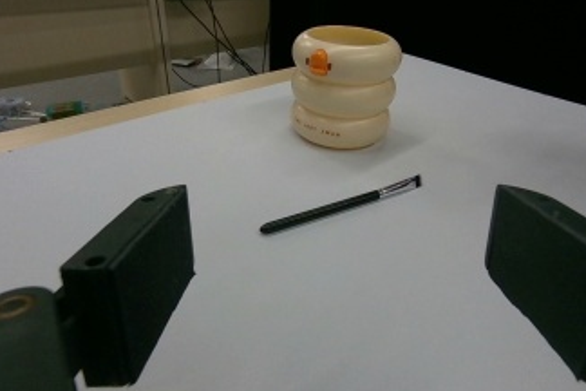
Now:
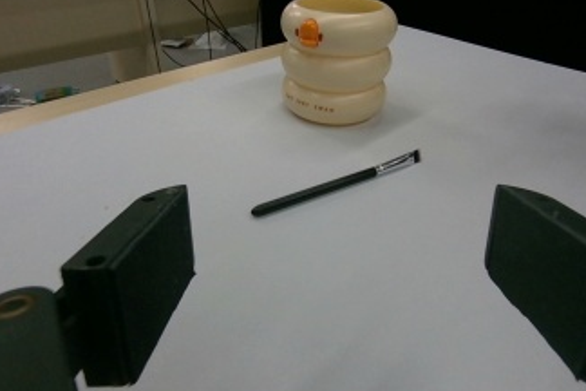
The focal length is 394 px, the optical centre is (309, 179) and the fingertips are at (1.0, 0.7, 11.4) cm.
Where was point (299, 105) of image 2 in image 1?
[306, 129]
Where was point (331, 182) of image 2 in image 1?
[336, 203]
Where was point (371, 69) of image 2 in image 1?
[376, 97]
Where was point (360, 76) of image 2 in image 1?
[366, 104]
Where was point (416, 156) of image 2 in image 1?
[417, 181]
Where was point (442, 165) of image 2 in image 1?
[441, 190]
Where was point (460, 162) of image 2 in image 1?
[459, 187]
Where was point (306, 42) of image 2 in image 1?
[316, 71]
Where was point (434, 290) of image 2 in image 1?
[434, 305]
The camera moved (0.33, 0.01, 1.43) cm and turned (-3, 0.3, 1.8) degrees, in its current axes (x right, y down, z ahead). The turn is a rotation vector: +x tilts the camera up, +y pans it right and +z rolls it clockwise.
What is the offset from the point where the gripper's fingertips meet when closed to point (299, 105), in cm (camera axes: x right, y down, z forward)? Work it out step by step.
Same point in image 1: (306, 129)
Lens distortion: small
Without the rotation = (306, 129) rotated by (3, -0.3, -1.8) degrees = (302, 108)
Parallax in x = 302 - 299 = 3 px, too small to triangulate
Depth by eye ≈ 36.3 cm
Right of the camera = (x - centre x) × depth / focal length = (299 - 309) × 36.3 / 394 = -0.9 cm
Down from the camera = (y - centre y) × depth / focal length = (105 - 179) × 36.3 / 394 = -6.8 cm
Offset = (right, down, depth) - fingertips = (-0.9, -6.8, 36.3) - (1.0, 0.7, 11.4) = (-1.9, -7.5, 24.9) cm
Is that point where the fingertips would close? no
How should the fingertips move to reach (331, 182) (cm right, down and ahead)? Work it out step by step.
Same point in image 1: (336, 203)
Lens distortion: small
Without the rotation = (336, 203) rotated by (3, -0.3, -1.8) degrees = (334, 182)
Parallax in x = 334 - 331 = 3 px, too small to triangulate
Depth by eye ≈ 29.3 cm
Right of the camera = (x - centre x) × depth / focal length = (331 - 309) × 29.3 / 394 = 1.6 cm
Down from the camera = (y - centre y) × depth / focal length = (182 - 179) × 29.3 / 394 = 0.2 cm
Offset = (right, down, depth) - fingertips = (1.6, 0.2, 29.3) - (1.0, 0.7, 11.4) = (0.6, -0.5, 17.9) cm
Is that point where the fingertips would close? no
